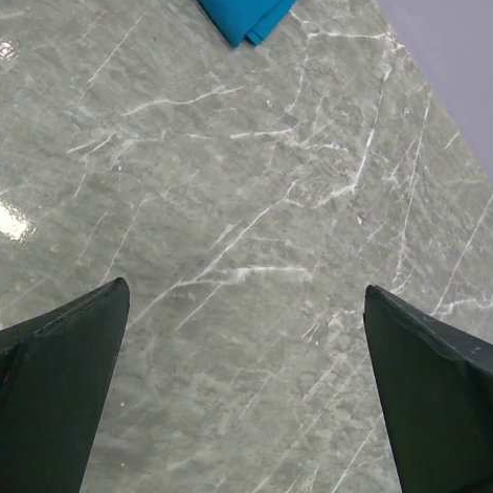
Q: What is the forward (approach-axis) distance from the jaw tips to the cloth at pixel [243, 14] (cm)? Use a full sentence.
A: Along where the gripper points, the separation between its tips and the cloth at pixel [243, 14] is 32.3 cm.
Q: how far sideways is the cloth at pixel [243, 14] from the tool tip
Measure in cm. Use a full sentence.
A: The sideways correction needed to align the end effector with the cloth at pixel [243, 14] is 1.5 cm to the left.
